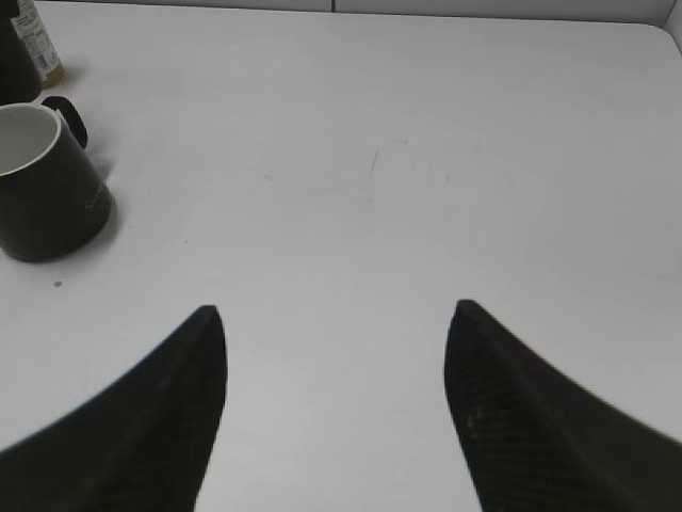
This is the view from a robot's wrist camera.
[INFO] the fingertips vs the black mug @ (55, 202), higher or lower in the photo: Lower
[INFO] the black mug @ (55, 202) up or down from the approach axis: Down
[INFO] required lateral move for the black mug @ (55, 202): Left
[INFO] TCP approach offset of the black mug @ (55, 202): 10.2 inches
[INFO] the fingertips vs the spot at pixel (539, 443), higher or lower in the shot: Higher
